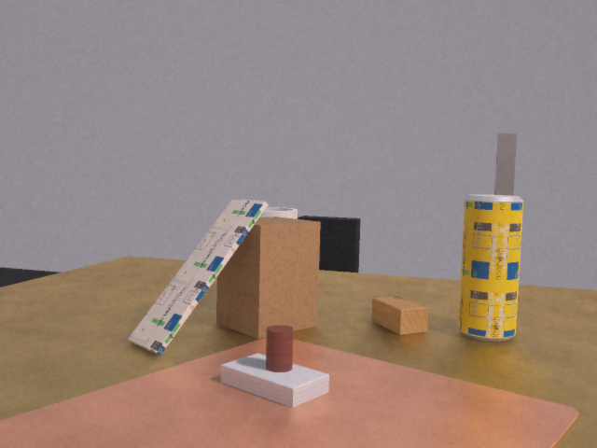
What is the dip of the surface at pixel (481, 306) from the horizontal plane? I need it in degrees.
90
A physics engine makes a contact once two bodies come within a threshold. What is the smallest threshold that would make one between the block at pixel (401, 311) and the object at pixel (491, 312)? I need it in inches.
1.2
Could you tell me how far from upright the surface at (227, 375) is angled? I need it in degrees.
0
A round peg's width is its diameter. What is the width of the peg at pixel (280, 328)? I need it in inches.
0.8
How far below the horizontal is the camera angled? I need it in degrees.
5
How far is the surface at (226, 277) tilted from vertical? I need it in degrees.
0
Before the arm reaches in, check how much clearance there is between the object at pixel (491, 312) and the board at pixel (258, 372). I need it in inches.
8.0
